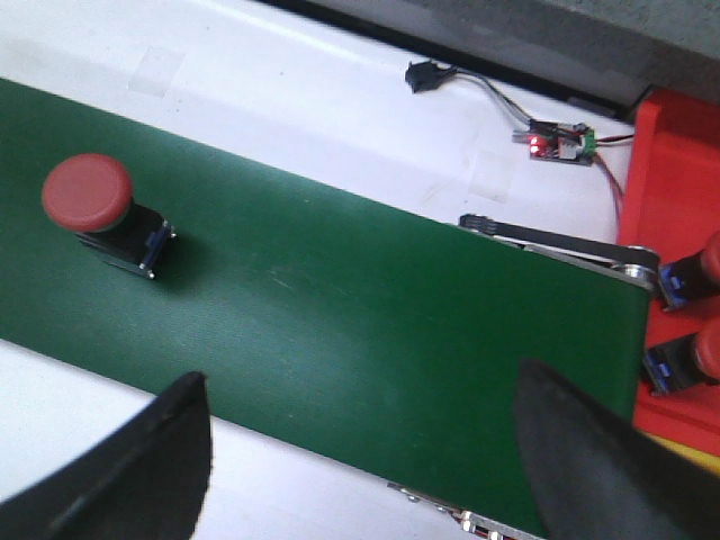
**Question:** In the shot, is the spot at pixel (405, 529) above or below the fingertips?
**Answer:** Below

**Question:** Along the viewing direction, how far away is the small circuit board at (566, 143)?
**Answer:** Approximately 42.5 centimetres

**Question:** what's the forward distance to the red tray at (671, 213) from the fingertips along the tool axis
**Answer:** Approximately 30.2 centimetres

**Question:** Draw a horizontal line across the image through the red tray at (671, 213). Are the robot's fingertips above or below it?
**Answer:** Below

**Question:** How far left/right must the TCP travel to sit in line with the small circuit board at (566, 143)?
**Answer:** 15.5 centimetres to the right

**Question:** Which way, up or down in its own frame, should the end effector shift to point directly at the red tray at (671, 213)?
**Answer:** Down

